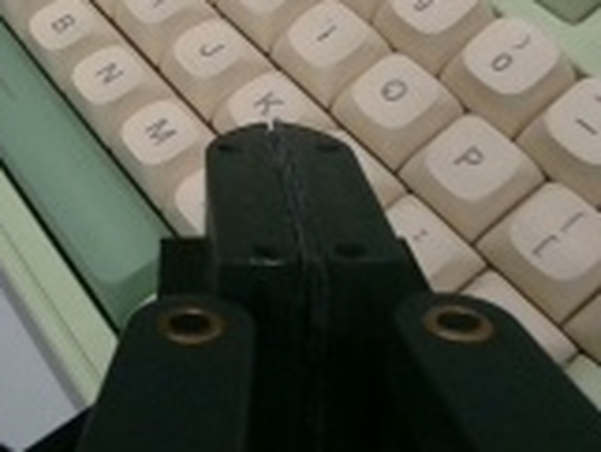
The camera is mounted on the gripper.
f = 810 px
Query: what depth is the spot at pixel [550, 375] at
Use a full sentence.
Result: The camera's distance to the spot at pixel [550, 375] comes out to 6.6 centimetres.
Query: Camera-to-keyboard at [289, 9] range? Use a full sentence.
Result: From where the picture was taken, the keyboard at [289, 9] is about 16.3 centimetres away.
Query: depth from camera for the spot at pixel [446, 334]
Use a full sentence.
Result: From where the picture was taken, the spot at pixel [446, 334] is about 7.0 centimetres away.
